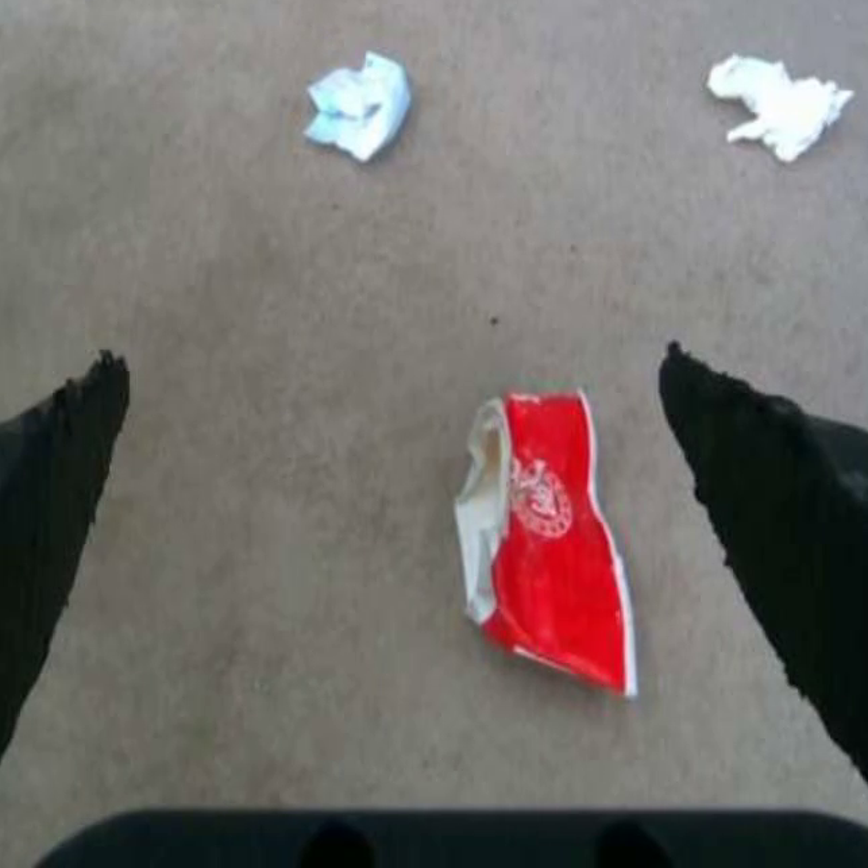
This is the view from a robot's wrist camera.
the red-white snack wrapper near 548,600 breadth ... 92 millimetres
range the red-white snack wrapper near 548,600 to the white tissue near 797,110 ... 465 millimetres
